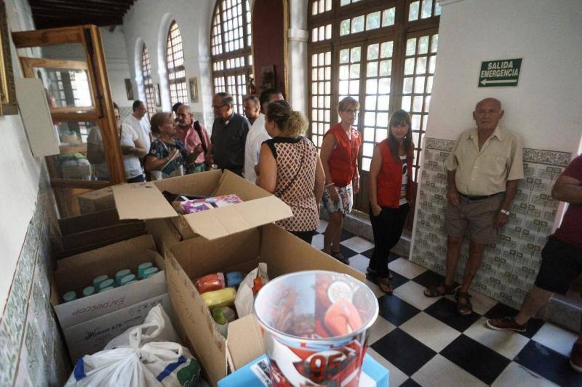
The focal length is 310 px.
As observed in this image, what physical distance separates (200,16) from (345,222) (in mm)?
4837

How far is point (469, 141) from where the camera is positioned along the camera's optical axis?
2.10 m

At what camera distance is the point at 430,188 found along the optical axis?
251cm

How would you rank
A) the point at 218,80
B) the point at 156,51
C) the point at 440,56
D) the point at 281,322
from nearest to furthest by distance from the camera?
1. the point at 281,322
2. the point at 440,56
3. the point at 218,80
4. the point at 156,51

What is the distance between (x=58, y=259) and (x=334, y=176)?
73.8 inches

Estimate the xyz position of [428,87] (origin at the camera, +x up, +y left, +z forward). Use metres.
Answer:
(0.91, -1.18, 2.65)

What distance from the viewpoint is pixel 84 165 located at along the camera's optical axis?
2.57 metres

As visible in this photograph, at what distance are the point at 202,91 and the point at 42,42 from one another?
4355mm

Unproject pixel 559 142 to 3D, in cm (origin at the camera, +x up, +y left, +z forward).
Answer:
(30, -159, 183)

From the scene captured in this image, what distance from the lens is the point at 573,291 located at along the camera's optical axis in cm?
212

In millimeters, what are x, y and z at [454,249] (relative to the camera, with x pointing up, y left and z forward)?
(-419, -1223, 2301)

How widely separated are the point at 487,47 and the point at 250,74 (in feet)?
12.1

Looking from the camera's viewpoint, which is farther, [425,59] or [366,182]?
[366,182]

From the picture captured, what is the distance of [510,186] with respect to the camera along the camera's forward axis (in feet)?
6.49

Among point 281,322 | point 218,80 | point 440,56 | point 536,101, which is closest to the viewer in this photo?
point 281,322

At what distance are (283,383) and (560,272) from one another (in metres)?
1.91

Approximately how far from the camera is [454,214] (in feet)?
7.30

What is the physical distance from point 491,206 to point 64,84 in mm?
3222

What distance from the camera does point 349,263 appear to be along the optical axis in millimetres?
2824

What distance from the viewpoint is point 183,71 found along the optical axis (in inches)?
280

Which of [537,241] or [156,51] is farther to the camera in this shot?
[156,51]

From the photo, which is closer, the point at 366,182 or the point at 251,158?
the point at 251,158

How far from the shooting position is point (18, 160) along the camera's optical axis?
1219 millimetres
